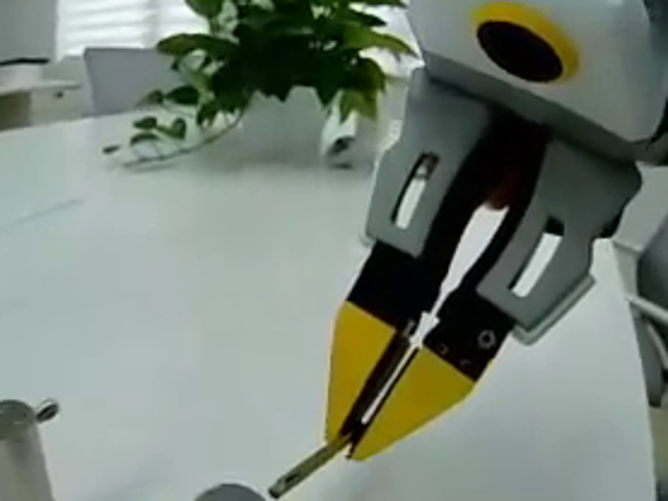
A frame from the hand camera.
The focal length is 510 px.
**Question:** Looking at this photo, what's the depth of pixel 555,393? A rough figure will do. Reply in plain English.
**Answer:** It's about 311 mm away.

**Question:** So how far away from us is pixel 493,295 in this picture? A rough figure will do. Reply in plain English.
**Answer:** That's 151 mm.

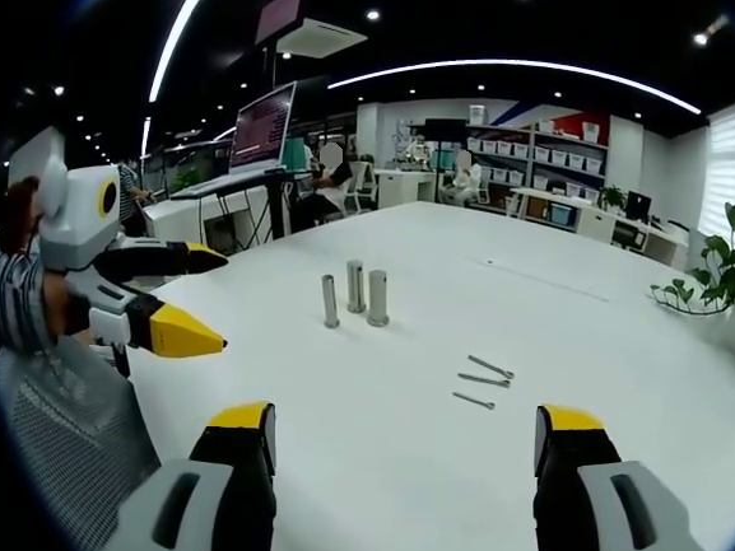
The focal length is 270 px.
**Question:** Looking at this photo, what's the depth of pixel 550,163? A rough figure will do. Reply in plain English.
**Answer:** It's about 3771 mm away.

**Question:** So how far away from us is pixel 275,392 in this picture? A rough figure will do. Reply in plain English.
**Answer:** That's 223 mm.

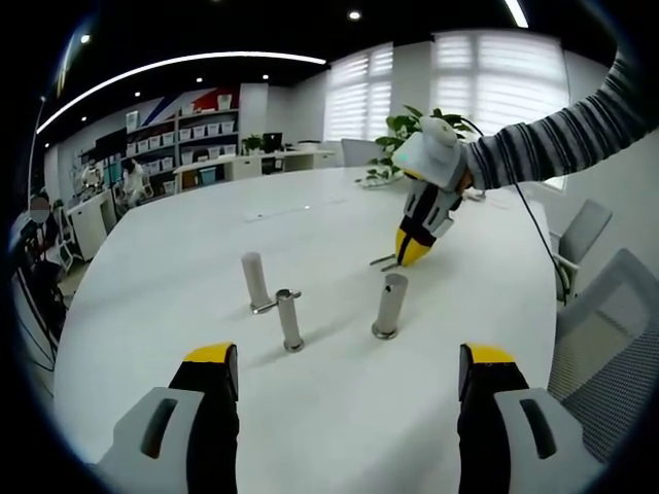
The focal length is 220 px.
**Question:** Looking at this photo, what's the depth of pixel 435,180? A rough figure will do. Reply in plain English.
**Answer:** It's about 219 mm away.

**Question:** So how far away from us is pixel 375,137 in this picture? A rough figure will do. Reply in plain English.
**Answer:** That's 3017 mm.

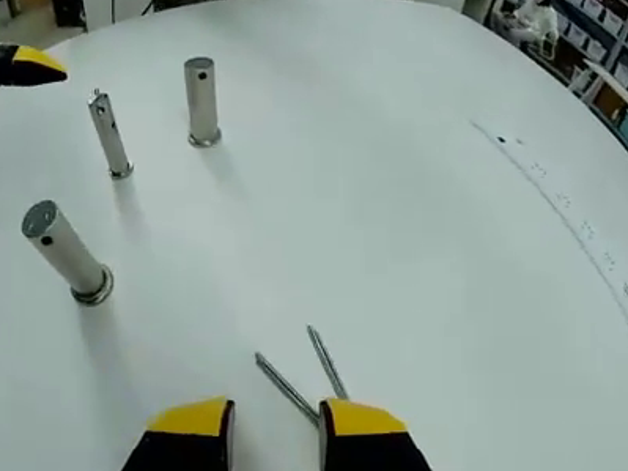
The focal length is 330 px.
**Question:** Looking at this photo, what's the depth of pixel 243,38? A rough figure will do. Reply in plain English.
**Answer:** It's about 359 mm away.

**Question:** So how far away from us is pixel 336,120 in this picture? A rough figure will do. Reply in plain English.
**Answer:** That's 275 mm.

